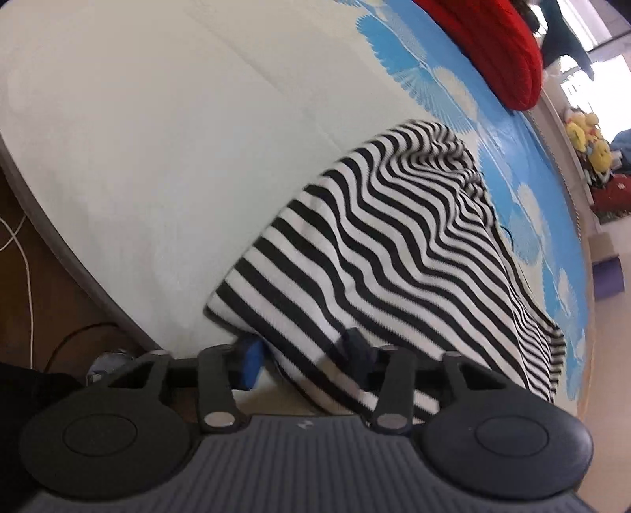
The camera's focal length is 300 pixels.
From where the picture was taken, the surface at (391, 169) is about 8.5 inches away.
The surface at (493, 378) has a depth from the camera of 2.9 inches.
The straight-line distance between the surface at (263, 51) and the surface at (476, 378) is 11.8 inches.
